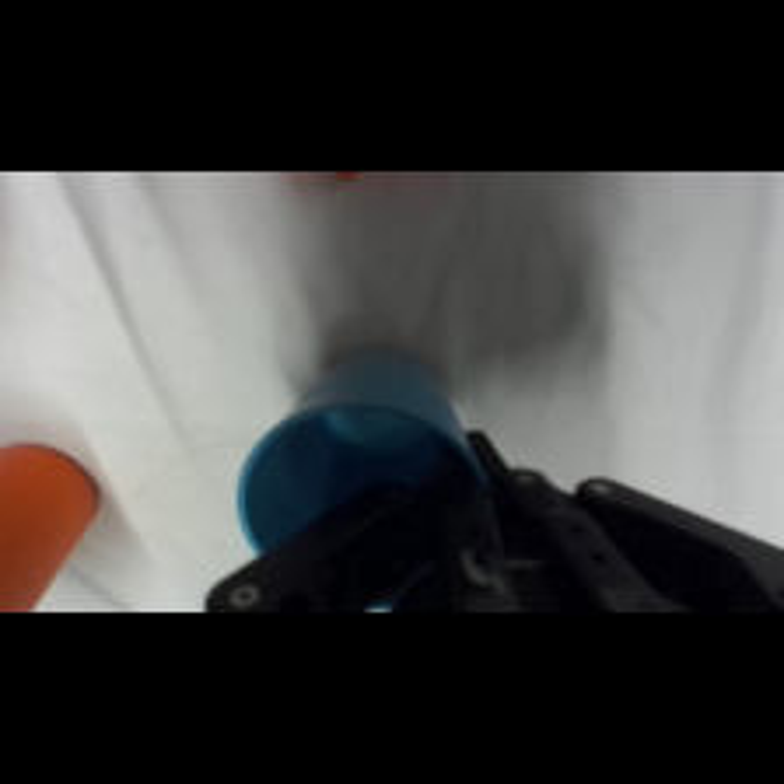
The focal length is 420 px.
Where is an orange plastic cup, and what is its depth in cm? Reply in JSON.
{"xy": [40, 523], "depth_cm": 18.4}
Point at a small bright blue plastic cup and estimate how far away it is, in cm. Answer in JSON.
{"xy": [351, 460], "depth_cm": 19.5}
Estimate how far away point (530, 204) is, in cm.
17.2
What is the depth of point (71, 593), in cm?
24.9
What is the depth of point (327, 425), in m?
0.197
